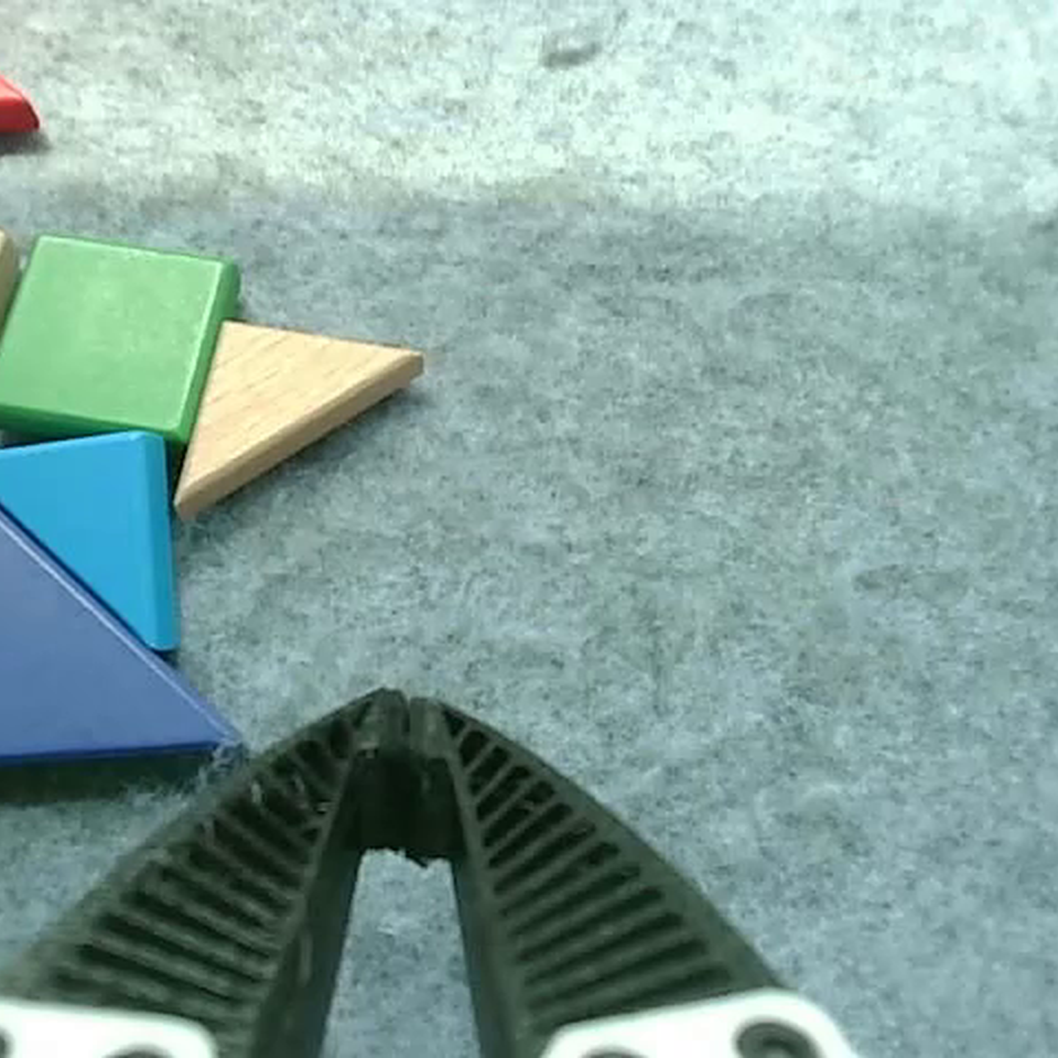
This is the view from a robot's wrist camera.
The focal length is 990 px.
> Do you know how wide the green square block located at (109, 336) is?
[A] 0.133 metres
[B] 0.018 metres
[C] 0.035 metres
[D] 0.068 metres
C
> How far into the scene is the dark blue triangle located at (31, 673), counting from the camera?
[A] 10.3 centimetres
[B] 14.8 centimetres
B
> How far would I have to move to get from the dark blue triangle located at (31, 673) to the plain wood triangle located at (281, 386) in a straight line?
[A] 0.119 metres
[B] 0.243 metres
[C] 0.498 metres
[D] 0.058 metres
D
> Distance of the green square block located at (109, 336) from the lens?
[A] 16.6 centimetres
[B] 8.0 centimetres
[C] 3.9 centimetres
A
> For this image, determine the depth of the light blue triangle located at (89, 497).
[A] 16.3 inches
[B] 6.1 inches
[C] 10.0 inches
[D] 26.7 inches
B
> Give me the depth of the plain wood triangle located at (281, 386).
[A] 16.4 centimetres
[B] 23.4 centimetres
A
